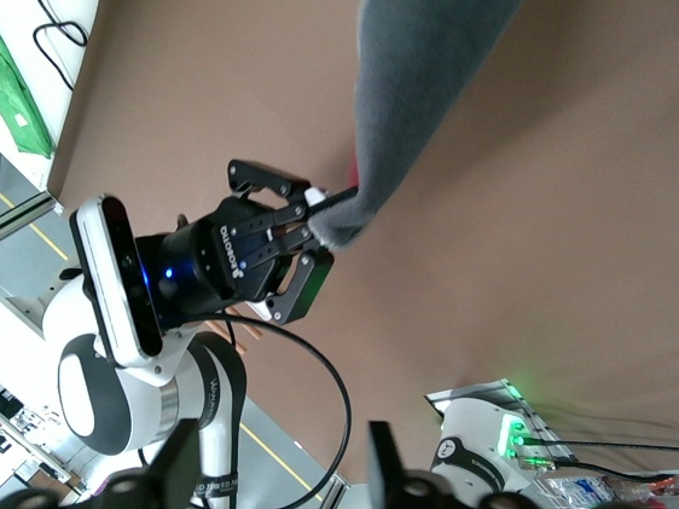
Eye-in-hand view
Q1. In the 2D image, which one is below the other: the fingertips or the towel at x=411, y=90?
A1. The fingertips

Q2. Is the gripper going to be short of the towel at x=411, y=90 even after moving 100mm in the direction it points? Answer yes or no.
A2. Yes

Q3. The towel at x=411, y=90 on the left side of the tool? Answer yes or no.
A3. No

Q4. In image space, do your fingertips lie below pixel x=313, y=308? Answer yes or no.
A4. Yes

